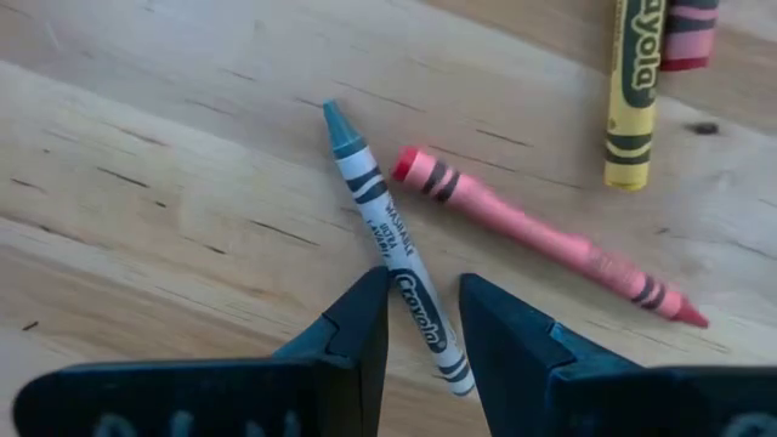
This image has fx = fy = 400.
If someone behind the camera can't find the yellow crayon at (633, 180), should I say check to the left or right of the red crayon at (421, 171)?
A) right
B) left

A) right

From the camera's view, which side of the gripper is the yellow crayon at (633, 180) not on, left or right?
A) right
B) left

B) left

